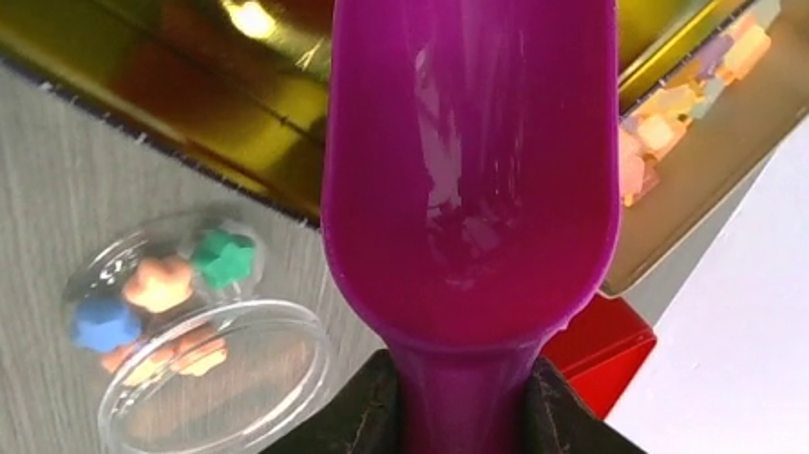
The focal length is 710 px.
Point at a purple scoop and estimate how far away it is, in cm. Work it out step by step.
Pixel: (462, 114)
Opposite edges: (333, 276), (601, 276)
Apparent span = 601 - 333 = 268 px
Real span ≈ 4.3 cm
Distance from the camera = focal length × real span / apparent span = 710 × 4.3 / 268 = 11.4 cm
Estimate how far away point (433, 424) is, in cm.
11.5
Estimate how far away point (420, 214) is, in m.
0.114
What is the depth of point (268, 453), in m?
0.087
